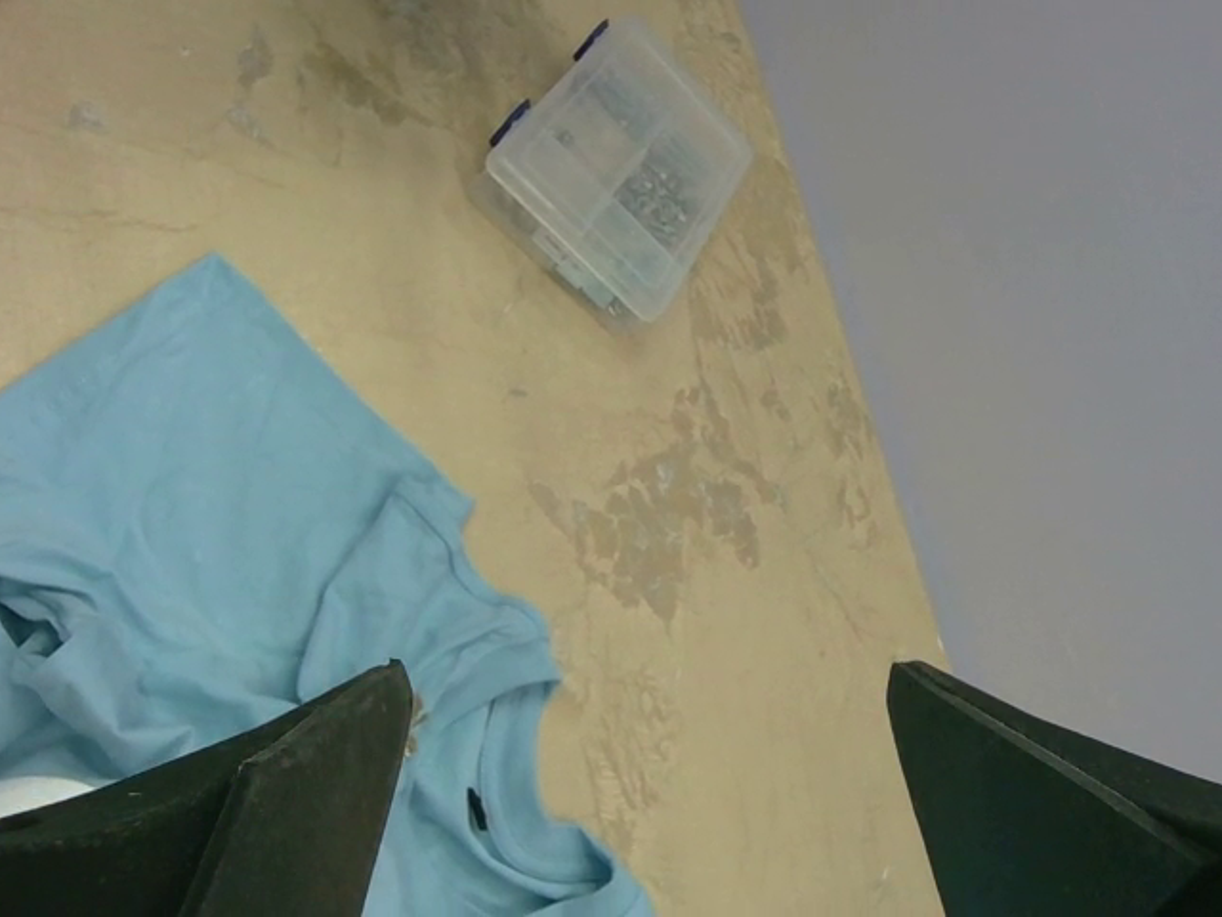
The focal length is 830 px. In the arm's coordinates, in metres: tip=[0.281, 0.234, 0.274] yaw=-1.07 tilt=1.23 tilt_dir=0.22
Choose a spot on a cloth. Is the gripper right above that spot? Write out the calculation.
Cloth: at (199, 524)
Where the gripper would land: (251, 757)
Gap right in the picture: about -0.037 m
Gap up in the picture: about 0.091 m
Picture right, in the arm's axes = (cos(yaw), sin(yaw)) = (cos(-1.07), sin(-1.07)) = (0.480, -0.877)
Picture up, in the arm's axes = (-sin(yaw), cos(yaw)) = (0.877, 0.480)
Move = gap right * picture right + gap up * picture up = -0.037 * (0.480, -0.877) + 0.091 * (0.877, 0.480) = (0.062, 0.076) m
Goal = tip + move = (0.281, 0.234) + (0.062, 0.076) = (0.343, 0.310) m
Distance to move = sqrt(0.062^2 + 0.076^2) = 0.098 m
Lined up (within 0.02 m)? 0.098 >= 0.02, so no
